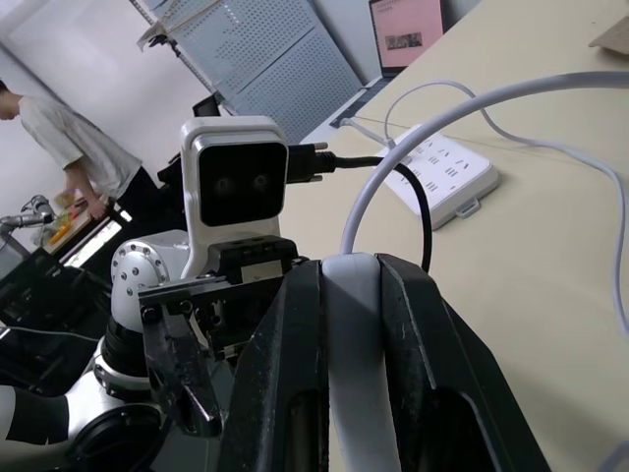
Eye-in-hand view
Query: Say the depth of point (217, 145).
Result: 15.9 centimetres
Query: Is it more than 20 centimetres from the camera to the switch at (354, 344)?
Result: no
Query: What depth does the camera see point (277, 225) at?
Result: 19.9 centimetres
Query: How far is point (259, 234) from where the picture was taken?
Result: 19.4 centimetres
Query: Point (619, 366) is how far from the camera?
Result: 22.1 centimetres
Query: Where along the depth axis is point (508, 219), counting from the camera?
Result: 34.0 centimetres
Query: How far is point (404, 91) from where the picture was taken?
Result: 67.9 centimetres
